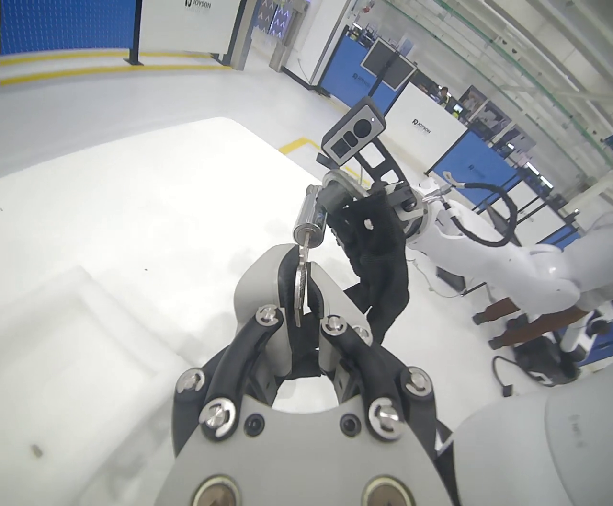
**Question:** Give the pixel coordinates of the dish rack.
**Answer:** I can't tell, because I don't see any dish rack.

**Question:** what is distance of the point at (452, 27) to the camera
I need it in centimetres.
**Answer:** 313.3cm

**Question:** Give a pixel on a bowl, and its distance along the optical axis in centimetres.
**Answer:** No bowl in view, so I can't say.

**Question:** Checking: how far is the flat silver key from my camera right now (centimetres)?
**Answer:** 12.0cm

